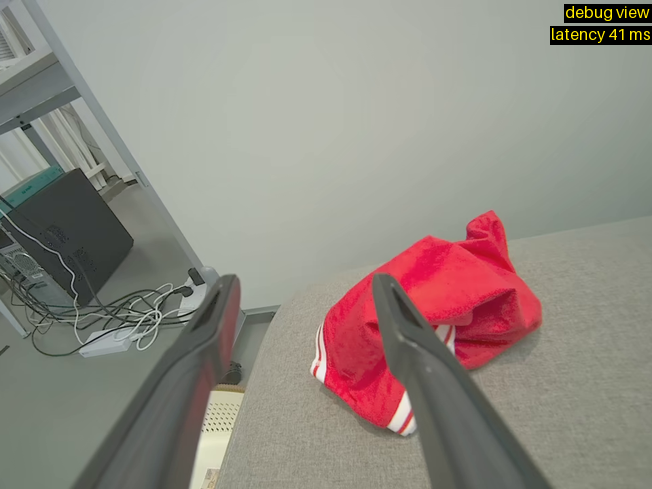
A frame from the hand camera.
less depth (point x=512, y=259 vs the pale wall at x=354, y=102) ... point x=512, y=259
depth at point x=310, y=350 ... 34.7 cm
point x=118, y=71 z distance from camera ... 53.3 cm
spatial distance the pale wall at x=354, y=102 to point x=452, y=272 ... 39.5 cm
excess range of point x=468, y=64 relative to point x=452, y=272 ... 25.1 cm
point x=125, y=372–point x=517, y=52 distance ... 116.1 cm
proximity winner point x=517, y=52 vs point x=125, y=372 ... point x=517, y=52
